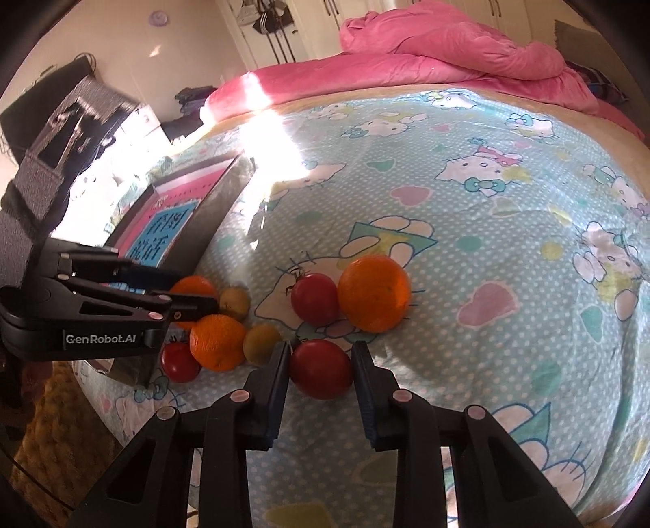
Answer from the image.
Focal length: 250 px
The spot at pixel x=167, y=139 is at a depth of 1.242 metres.
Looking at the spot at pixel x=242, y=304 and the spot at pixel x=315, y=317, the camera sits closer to the spot at pixel x=315, y=317.
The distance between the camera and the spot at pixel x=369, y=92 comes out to 0.435 metres.
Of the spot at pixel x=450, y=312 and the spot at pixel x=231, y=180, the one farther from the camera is the spot at pixel x=231, y=180.
